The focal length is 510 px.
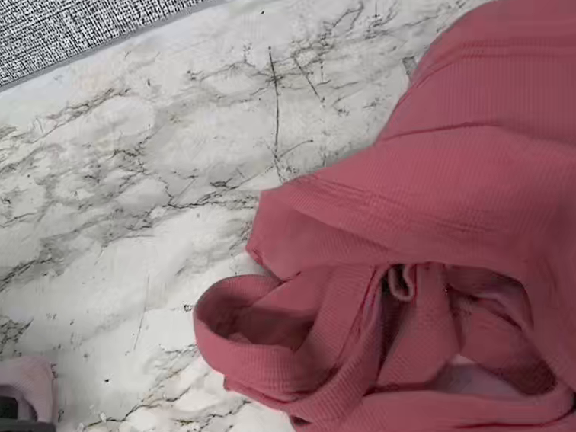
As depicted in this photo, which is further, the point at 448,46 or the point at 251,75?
the point at 251,75

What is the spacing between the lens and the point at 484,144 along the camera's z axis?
0.224m

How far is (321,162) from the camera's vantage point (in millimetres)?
362

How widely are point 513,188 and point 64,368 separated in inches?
11.60

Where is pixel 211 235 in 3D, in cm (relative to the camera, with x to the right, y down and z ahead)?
(-5.7, 1.3, 35.9)

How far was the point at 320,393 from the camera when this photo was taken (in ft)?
0.739

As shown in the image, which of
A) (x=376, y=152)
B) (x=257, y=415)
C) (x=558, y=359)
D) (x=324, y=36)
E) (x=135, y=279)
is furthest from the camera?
(x=324, y=36)

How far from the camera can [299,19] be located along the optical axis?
434mm

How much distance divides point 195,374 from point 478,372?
16.0cm

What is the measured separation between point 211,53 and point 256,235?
193mm

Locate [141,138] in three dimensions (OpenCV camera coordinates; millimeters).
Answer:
(-128, -62, 429)

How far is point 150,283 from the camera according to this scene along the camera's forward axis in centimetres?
35.5

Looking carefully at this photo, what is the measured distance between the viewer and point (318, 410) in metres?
0.228

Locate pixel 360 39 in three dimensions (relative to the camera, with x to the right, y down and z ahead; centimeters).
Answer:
(4.7, -11.9, 40.4)

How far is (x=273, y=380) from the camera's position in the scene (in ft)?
0.753

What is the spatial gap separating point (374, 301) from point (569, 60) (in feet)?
0.396

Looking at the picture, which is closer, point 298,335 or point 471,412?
point 471,412

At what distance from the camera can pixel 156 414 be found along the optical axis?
306 millimetres

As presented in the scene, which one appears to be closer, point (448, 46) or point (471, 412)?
point (471, 412)

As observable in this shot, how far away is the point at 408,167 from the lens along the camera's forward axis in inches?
9.36

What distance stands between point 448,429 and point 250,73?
11.47 inches

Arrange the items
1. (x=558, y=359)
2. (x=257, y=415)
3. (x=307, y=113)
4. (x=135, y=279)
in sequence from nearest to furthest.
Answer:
(x=558, y=359) < (x=257, y=415) < (x=135, y=279) < (x=307, y=113)

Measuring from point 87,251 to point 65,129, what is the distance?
0.465 ft
